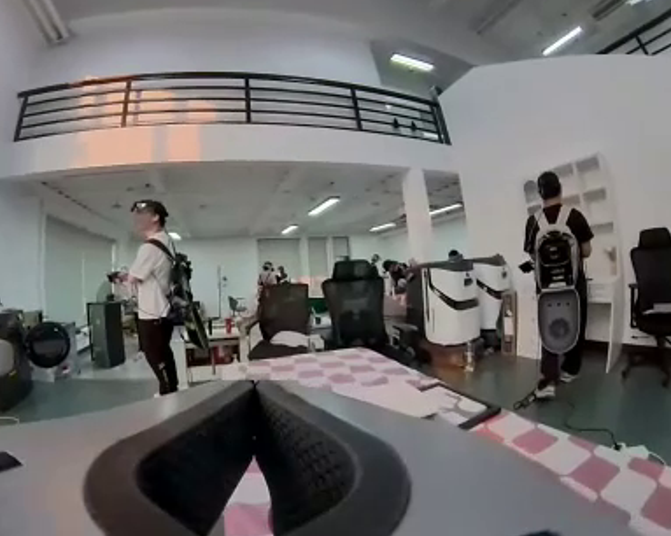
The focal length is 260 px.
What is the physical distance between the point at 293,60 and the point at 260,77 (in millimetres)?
741

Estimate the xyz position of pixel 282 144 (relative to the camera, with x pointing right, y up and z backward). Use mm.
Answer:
(-545, 1407, -2799)

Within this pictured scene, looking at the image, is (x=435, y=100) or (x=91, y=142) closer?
(x=91, y=142)

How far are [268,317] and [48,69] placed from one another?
461.0cm

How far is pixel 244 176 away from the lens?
3497 millimetres

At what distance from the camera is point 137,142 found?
2.121 metres

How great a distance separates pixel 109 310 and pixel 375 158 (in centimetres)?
443.1

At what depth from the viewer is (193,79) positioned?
253.3 cm

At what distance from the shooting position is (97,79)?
1.966 meters

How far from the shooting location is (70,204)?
10.140ft

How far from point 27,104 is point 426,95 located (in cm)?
740.4

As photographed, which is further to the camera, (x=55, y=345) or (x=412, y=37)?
(x=412, y=37)

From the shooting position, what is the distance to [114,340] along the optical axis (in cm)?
308.8

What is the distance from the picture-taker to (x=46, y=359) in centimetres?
150.2

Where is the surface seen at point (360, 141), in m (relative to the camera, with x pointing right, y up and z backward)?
(0.362, 1.577, -3.210)

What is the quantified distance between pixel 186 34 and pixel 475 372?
17.626 ft

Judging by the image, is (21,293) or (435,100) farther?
(435,100)

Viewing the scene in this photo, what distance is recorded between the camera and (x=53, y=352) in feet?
5.175

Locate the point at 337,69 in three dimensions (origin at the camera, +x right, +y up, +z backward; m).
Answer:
(0.184, 2.955, -3.473)

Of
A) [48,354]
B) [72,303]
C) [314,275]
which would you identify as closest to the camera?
[48,354]

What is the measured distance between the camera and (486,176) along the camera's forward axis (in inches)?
132.20

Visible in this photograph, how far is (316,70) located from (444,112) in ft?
6.779

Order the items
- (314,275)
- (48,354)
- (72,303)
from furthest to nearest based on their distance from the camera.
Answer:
1. (314,275)
2. (72,303)
3. (48,354)
